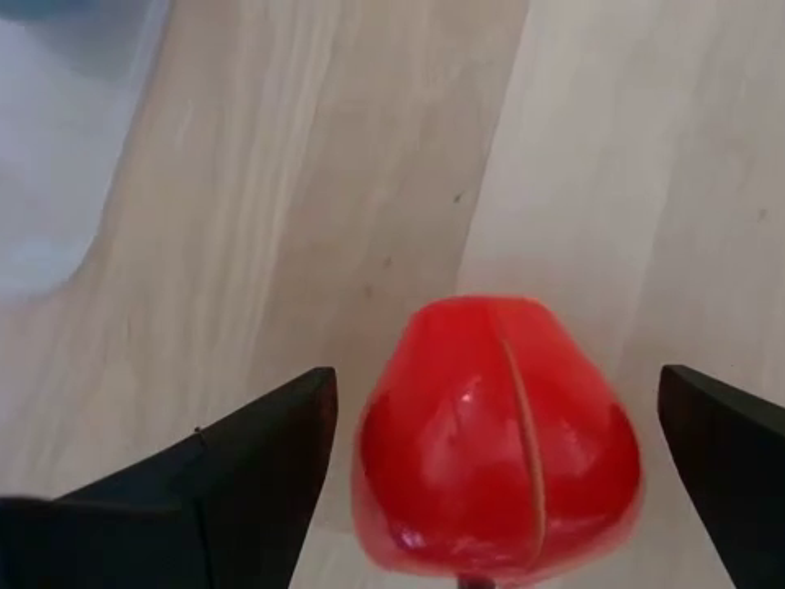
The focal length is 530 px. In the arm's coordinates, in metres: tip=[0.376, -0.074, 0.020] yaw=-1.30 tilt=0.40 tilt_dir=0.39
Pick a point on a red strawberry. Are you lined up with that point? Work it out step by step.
Red strawberry: at (496, 440)
Spot straight below the gripper: (497, 387)
Offset right in the picture ~ -0.001 m
Offset up in the picture ~ -0.005 m
Picture right, in the arm's axes = (cos(yaw), sin(yaw)) = (cos(-1.30), sin(-1.30)) = (0.267, -0.964)
Picture up, in the arm's axes = (-sin(yaw), cos(yaw)) = (0.964, 0.267)
Move = offset right * picture right + offset up * picture up = -0.001 * (0.267, -0.964) + (-0.005) * (0.964, 0.267) = (-0.005, 0.000) m
Target = tip + move = (0.376, -0.074) + (-0.005, 0.000) = (0.371, -0.074) m
Distance to move = sqrt((-0.005)**2 + 0.000**2) = 0.005 m
Lined up (within 0.02 m)? 0.005 < 0.02, so yes
